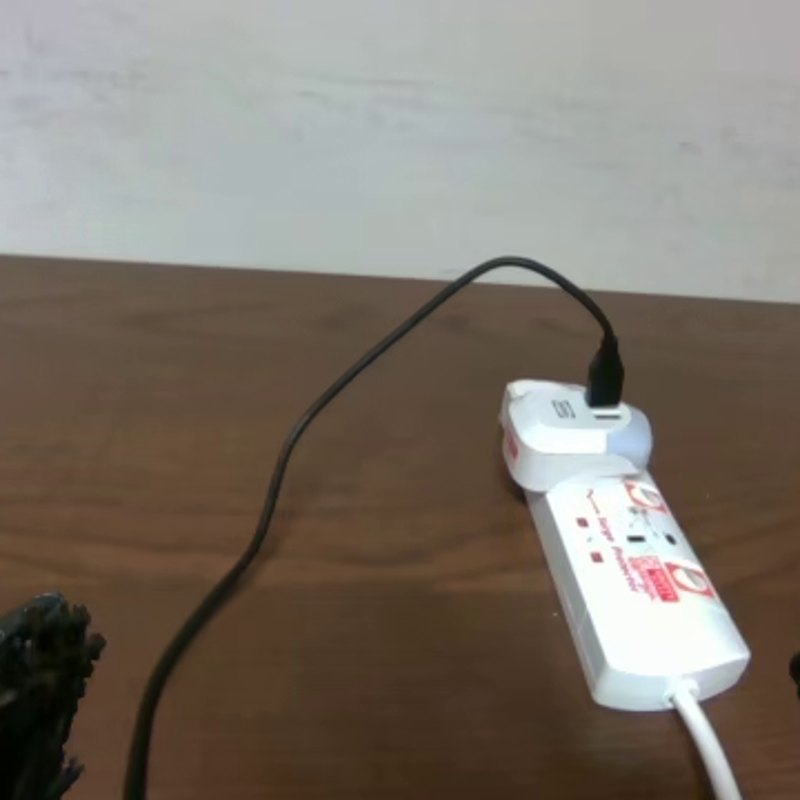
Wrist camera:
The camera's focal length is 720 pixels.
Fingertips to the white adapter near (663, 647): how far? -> Something like 21.1 cm.
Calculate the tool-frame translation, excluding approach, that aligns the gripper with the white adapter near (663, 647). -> Move 9.0 cm right and 13.1 cm down.
